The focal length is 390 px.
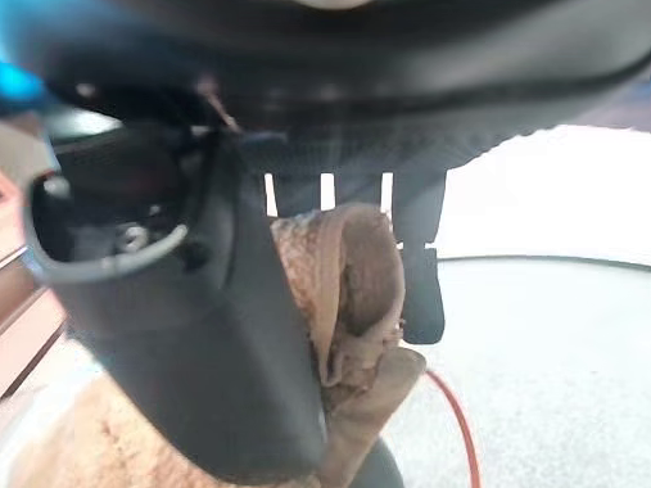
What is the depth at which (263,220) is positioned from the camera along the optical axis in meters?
0.066

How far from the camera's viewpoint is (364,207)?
0.297ft

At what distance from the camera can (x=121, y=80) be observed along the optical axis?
1.93 inches

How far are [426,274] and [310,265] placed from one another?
38 mm

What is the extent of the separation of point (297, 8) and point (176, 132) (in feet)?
0.075

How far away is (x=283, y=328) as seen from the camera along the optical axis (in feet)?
0.227

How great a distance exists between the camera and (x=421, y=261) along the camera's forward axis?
0.105m

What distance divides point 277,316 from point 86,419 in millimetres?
81

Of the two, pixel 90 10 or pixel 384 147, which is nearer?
pixel 90 10

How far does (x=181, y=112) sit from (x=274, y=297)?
1.24 inches

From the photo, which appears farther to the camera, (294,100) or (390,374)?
(390,374)

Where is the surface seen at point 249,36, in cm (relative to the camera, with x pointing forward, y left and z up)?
(4.5, 0.8, 2.3)

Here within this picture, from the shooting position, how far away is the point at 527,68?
5.1cm

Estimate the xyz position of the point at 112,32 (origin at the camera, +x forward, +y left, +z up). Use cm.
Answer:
(4.4, 2.3, 2.3)

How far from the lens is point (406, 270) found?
0.106 m

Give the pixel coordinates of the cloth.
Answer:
[346, 283]

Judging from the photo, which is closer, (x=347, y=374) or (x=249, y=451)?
(x=249, y=451)

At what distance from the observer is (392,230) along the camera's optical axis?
0.307 ft
